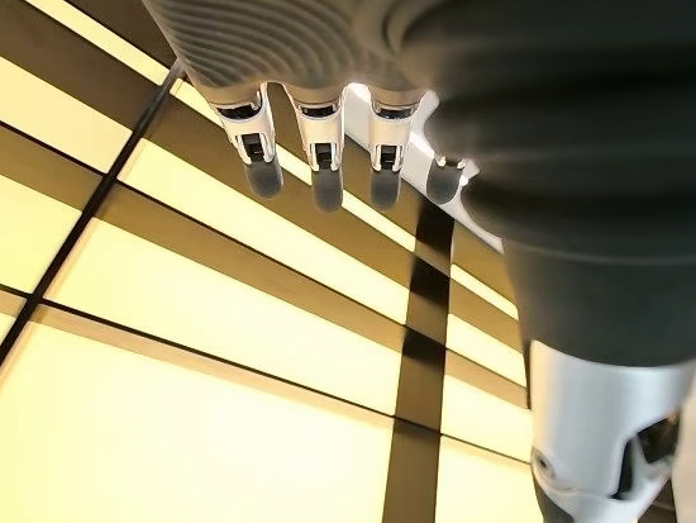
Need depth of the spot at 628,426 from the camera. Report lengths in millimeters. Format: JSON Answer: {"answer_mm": 90}
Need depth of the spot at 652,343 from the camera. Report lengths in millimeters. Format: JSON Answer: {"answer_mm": 72}
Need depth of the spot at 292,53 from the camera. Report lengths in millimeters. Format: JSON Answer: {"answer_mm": 84}
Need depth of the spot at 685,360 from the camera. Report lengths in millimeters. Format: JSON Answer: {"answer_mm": 76}
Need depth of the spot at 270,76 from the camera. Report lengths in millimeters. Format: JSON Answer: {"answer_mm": 96}
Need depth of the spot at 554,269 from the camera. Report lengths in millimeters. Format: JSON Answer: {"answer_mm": 72}
